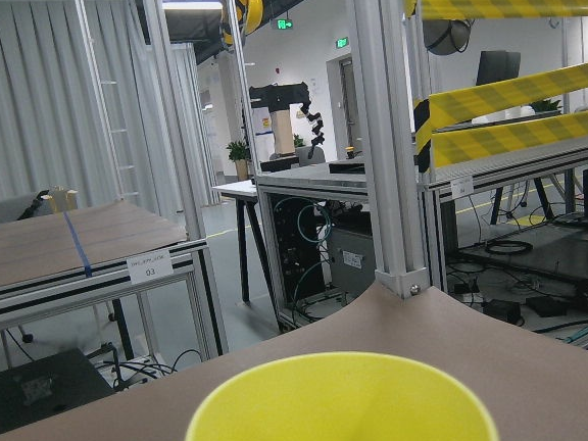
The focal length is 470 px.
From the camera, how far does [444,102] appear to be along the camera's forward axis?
4.162ft

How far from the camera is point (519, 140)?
4.696 ft

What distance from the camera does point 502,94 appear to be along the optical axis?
137.8cm

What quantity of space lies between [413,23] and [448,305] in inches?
37.84

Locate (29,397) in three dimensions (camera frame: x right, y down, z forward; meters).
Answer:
(-0.764, 0.511, 1.365)

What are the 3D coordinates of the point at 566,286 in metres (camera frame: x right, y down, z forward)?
(1.284, 0.311, 2.214)

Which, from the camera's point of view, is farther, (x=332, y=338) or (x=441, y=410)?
(x=332, y=338)

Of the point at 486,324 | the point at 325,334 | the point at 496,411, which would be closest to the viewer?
the point at 496,411

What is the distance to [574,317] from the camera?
75.18 inches

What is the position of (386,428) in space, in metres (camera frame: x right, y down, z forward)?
(0.038, 0.085, 0.192)

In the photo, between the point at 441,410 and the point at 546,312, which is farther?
the point at 546,312

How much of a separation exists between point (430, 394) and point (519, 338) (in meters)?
0.186

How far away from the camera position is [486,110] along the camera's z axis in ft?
4.428

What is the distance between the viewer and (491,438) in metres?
0.153

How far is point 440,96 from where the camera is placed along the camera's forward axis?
126.2 centimetres

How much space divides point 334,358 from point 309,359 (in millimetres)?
11

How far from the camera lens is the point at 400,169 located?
0.401m

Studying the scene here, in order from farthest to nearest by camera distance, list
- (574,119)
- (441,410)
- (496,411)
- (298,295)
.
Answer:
(298,295) → (574,119) → (496,411) → (441,410)

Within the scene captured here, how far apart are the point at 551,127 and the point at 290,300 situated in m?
1.448

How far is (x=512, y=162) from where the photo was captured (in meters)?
1.399

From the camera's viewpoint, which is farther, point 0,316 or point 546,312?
point 546,312

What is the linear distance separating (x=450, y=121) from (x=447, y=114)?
0.022m

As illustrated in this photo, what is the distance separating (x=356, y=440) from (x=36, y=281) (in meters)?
0.802
